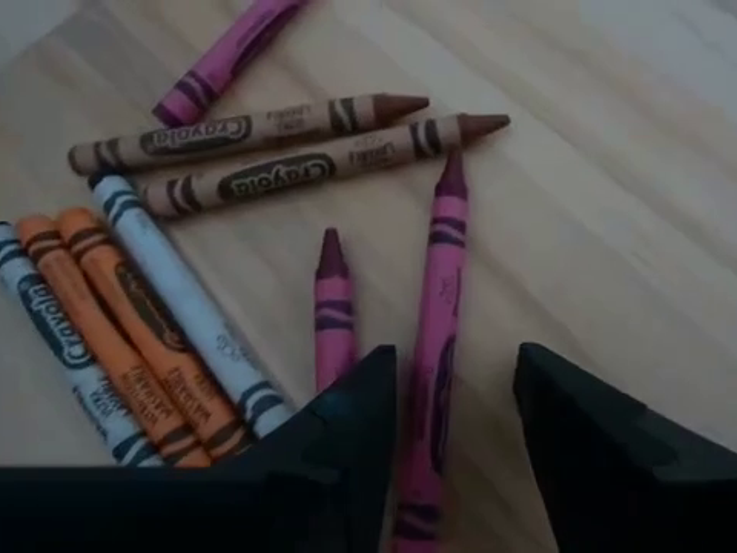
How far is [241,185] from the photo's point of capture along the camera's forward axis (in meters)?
0.12

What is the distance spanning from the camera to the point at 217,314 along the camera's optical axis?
116 millimetres

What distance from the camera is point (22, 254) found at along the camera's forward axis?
5.05 inches

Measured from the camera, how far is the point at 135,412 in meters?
0.11

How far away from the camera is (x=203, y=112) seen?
0.448 ft

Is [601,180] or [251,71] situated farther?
[251,71]

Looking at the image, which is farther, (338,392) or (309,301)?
(309,301)

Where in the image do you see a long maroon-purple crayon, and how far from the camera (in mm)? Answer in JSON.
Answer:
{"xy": [438, 332], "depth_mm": 105}

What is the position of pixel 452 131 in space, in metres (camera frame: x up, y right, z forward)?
(0.034, 0.020, 0.117)

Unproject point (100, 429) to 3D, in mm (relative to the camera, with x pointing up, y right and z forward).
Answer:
(-33, -58, 113)

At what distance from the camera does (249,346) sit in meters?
0.12

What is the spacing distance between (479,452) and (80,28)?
16.4 centimetres

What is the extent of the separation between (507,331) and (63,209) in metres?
0.12

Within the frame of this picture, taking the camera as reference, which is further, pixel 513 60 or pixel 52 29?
pixel 52 29

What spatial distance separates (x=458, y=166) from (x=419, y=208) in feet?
0.04

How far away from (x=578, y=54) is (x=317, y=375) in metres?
0.10

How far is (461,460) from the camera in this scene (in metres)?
0.10

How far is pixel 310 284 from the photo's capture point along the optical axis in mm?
121
